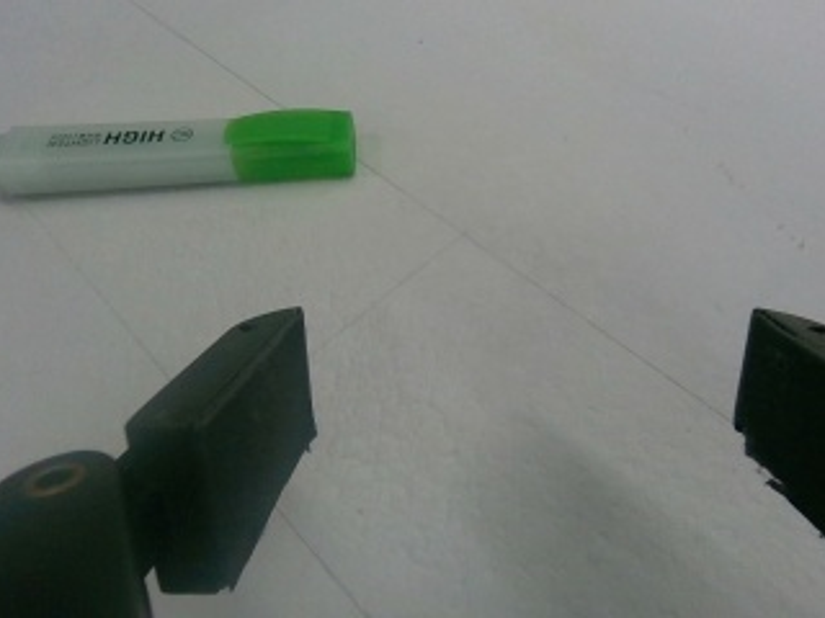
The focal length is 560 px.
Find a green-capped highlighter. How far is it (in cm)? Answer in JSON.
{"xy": [287, 145], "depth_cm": 18.6}
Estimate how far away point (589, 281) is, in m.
0.172
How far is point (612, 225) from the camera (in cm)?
18.6
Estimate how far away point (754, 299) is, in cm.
17.0
